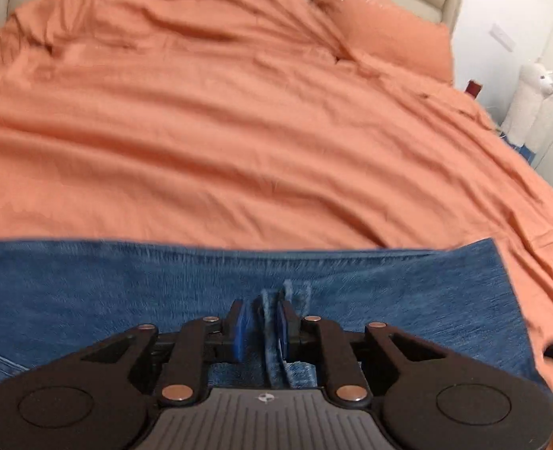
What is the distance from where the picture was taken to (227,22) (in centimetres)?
57.5

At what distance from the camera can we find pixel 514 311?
0.821ft

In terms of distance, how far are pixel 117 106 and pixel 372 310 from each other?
1.176ft

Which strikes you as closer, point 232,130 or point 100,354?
point 100,354

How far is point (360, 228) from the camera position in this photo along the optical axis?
27.4 centimetres

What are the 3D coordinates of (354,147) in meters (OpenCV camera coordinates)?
(0.100, -0.100, 0.365)

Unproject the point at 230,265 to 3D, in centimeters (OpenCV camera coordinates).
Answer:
(-3.1, 2.7, 19.9)

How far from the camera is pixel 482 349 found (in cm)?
20.6

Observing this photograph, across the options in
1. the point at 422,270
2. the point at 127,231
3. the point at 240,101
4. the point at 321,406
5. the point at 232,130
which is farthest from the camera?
the point at 240,101

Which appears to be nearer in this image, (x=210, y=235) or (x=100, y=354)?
(x=100, y=354)

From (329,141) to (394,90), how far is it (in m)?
0.433

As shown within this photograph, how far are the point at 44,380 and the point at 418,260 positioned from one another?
27.7 centimetres

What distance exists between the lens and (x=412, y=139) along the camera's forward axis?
441 millimetres

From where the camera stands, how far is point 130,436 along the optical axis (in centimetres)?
4.1

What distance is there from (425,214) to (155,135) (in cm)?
31.2

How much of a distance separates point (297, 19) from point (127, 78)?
1.658 ft

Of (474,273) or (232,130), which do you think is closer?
(474,273)

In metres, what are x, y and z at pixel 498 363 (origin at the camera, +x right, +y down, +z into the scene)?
(0.213, 0.128, 0.199)

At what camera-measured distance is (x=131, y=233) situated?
20.7 cm

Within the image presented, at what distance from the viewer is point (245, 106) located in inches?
14.75

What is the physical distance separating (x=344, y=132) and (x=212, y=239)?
10.63 inches

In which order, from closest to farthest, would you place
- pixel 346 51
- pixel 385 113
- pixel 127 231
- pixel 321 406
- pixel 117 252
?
pixel 321 406, pixel 117 252, pixel 127 231, pixel 385 113, pixel 346 51

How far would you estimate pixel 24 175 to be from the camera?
0.201m
